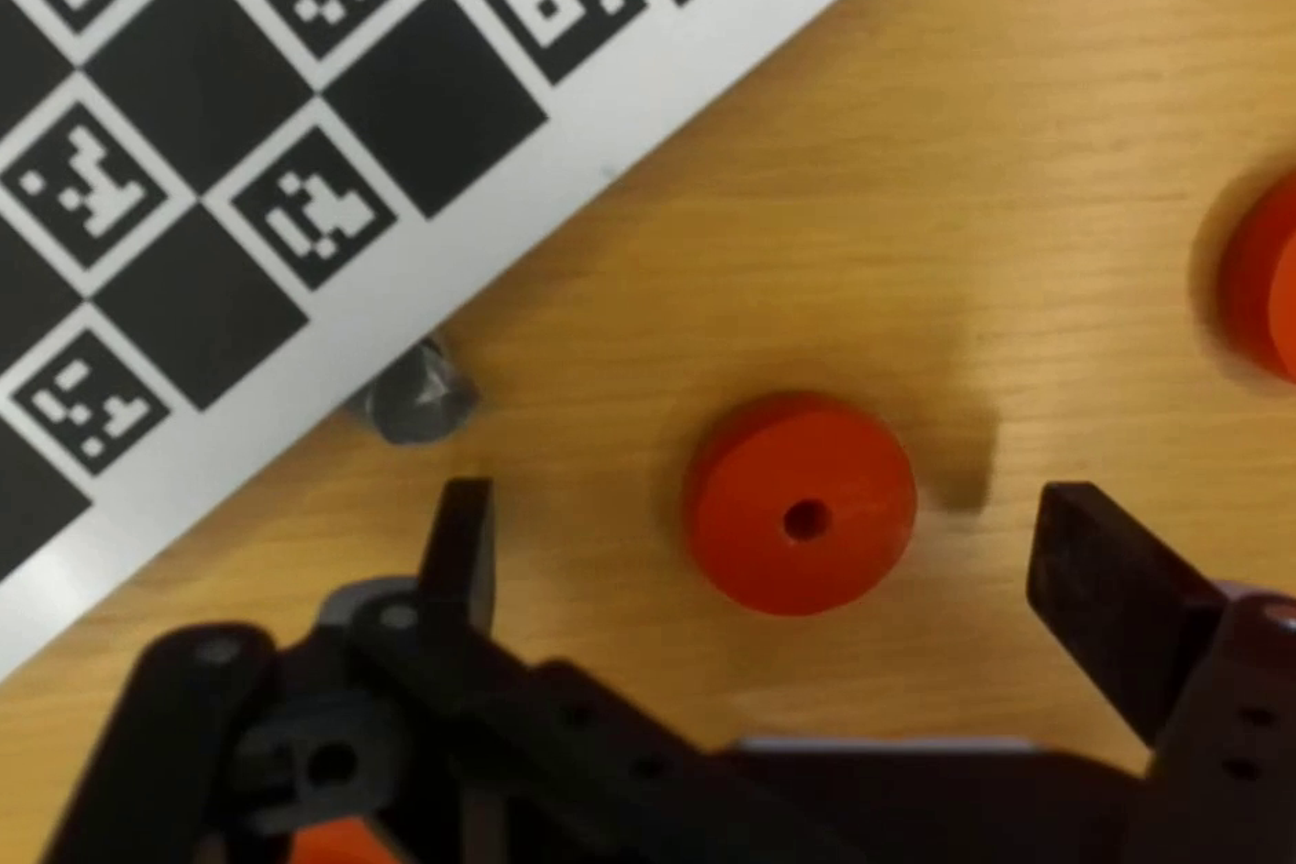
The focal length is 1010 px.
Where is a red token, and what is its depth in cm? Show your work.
Location: (795, 496)
Endpoints: (682, 504), (916, 504)
Size in pixels = 916 - 682 = 234 px
Real size ≈ 3.7 cm
Depth = focal length · real size / size in pixels = 1010 · 3.7 / 234 = 16.0 cm
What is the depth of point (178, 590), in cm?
16.5
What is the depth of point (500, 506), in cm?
16.5
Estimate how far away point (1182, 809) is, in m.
0.08
